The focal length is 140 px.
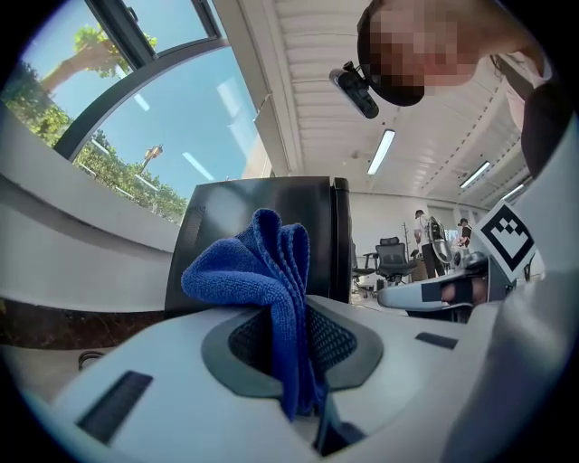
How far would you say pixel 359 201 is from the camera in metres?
3.696

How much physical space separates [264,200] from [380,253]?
2561 millimetres

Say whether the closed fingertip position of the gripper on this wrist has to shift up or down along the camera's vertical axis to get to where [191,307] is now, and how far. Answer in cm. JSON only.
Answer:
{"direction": "down", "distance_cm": 10.2}

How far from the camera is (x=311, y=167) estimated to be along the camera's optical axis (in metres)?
3.366

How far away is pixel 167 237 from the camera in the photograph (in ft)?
1.143

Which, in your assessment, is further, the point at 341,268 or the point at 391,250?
the point at 391,250

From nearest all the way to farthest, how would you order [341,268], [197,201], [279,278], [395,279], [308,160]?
[279,278], [341,268], [197,201], [395,279], [308,160]

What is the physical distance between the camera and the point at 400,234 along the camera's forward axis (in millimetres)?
3124

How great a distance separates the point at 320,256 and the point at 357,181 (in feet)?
13.421

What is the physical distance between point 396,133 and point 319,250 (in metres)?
3.312

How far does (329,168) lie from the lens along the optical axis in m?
3.301

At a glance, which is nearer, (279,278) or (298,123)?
(279,278)

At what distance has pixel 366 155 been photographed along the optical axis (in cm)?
269.3

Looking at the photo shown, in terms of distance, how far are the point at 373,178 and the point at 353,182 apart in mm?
589

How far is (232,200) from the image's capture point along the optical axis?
11.21 inches

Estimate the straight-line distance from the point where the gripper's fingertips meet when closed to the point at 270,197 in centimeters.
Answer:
19.6

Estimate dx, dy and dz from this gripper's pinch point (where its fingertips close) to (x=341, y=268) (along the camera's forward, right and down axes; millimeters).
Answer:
(102, 79, 11)

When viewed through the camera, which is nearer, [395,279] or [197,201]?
[197,201]

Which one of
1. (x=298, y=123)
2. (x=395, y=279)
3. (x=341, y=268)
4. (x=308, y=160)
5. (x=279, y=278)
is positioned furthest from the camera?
(x=308, y=160)

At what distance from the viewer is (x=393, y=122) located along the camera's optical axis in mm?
1783

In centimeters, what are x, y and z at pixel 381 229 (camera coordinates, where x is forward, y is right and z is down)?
(329.4, 250.3, 0.0)

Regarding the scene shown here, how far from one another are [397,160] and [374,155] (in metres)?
0.934

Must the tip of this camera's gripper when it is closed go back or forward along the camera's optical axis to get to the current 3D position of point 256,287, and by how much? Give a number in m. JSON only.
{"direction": "back", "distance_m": 0.040}

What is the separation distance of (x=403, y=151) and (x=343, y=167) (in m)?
1.498

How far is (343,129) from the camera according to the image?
2.221 metres

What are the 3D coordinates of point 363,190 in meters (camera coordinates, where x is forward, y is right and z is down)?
(3.674, 2.200, -1.149)

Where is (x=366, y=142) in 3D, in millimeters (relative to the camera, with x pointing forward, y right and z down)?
(2364, 1640, -1824)
